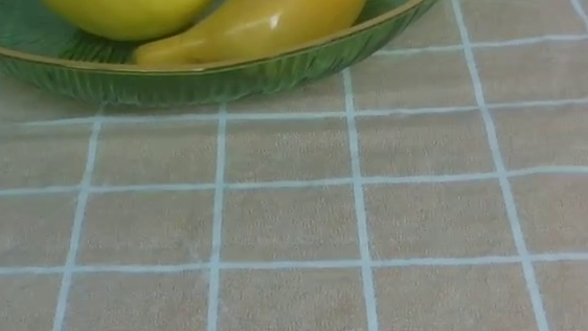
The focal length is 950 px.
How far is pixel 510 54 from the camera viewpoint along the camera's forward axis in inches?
15.25

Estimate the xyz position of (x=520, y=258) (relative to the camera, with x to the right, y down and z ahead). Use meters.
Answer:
(0.070, 0.029, 0.303)

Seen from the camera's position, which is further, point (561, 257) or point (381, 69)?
point (381, 69)

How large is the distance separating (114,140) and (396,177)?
10.5 cm

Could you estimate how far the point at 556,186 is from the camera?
0.33 m

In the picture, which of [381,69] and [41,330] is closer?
[41,330]

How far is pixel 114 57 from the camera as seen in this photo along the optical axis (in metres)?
0.39

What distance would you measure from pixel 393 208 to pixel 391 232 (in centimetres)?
1.1

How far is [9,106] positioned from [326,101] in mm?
125

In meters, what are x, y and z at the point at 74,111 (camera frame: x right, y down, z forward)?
(-0.086, -0.021, 0.367)

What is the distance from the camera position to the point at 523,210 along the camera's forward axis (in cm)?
31.9

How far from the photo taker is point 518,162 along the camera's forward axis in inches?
13.31

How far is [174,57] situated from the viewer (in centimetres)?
35.6

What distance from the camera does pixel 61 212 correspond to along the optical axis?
12.72 inches

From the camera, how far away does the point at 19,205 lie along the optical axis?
0.33 m

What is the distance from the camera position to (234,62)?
13.17 inches

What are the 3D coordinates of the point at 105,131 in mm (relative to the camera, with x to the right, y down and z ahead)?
(-72, -13, 356)

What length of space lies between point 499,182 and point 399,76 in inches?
2.75

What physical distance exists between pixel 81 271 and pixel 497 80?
0.578 feet

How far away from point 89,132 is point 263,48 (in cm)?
7.3
